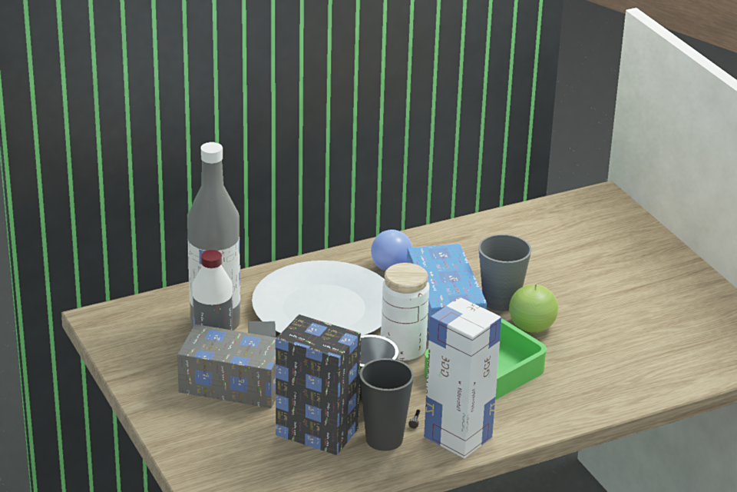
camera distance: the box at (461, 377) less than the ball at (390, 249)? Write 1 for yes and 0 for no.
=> 1
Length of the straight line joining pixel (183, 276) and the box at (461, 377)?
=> approx 0.84 m
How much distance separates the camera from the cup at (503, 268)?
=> Its depth is about 2.84 m.
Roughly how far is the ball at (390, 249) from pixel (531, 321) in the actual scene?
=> roughly 0.27 m
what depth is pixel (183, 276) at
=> Maybe 3.23 m.
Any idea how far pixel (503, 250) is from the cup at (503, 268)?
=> roughly 0.07 m
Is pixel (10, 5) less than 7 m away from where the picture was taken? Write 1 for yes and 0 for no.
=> 1
